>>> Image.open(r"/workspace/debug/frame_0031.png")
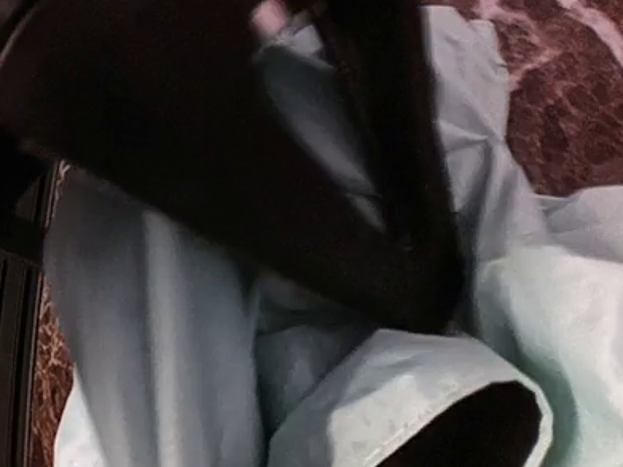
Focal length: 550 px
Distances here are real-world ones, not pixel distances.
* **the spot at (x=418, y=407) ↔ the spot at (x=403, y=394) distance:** 0.3 cm
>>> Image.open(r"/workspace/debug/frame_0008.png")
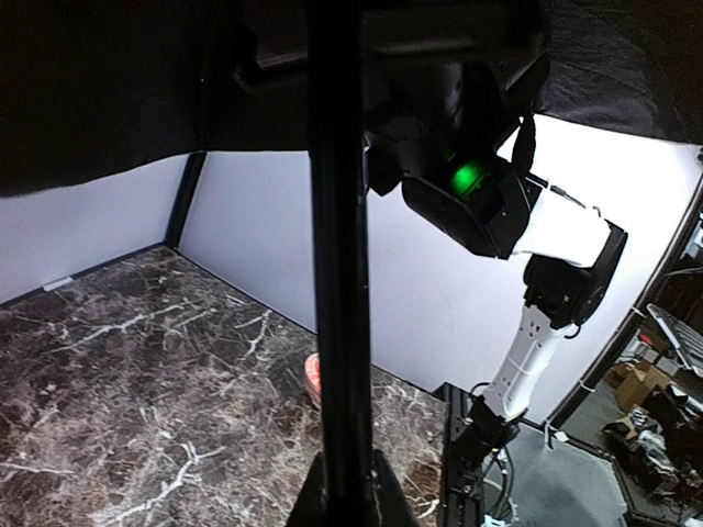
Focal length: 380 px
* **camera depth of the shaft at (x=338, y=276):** 5.8 cm
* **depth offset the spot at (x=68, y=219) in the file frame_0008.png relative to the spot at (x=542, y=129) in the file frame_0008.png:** -10.2 cm
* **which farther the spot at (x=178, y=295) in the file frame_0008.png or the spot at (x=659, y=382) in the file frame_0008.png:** the spot at (x=659, y=382) in the file frame_0008.png
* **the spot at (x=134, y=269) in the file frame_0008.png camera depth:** 66.3 cm
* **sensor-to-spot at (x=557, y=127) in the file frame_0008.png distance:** 60.7 cm
